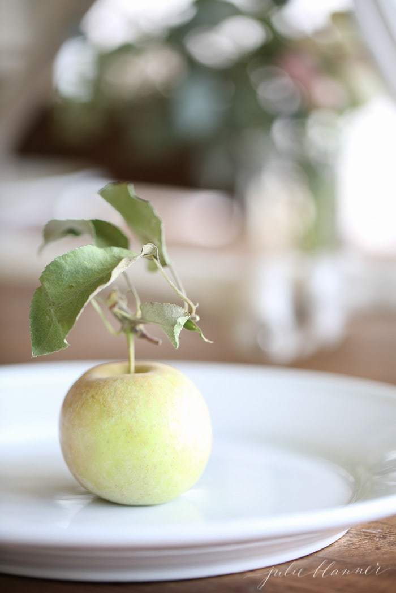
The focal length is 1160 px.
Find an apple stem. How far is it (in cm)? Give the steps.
Pixel: (130, 350)
Opposite edges: (129, 329), (132, 374)
Size in the image = sqrt((132 - 129)^2 + (374 - 329)^2) = 45 px
Actual size: about 2.1 cm
Distance from the camera = focal length * actual size / size in the image = 1160 * 2.1 / 45 = 54.1 cm
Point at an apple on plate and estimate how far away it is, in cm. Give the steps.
Pixel: (128, 396)
Opposite edges: (99, 192), (146, 502)
Size in the image = sqrt((146 - 99)^2 + (502 - 192)^2) = 314 px
Actual size: about 14.0 cm
Distance from the camera = focal length * actual size / size in the image = 1160 * 14.0 / 314 = 51.7 cm
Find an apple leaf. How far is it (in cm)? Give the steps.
Pixel: (73, 291)
Opposite edges: (31, 353), (149, 244)
Size in the image = sqrt((149 - 31)^2 + (353 - 244)^2) = 161 px
Actual size: about 6.7 cm
Distance from the camera = focal length * actual size / size in the image = 1160 * 6.7 / 161 = 48.3 cm
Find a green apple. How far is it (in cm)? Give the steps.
Pixel: (134, 432)
Opposite edges: (61, 411), (209, 453)
Size in the image = sqrt((209 - 61)^2 + (453 - 411)^2) = 154 px
Actual size: about 6.9 cm
Distance from the camera = focal length * actual size / size in the image = 1160 * 6.9 / 154 = 52.0 cm
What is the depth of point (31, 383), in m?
0.687
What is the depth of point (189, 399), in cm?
53.5
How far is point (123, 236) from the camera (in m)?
0.567
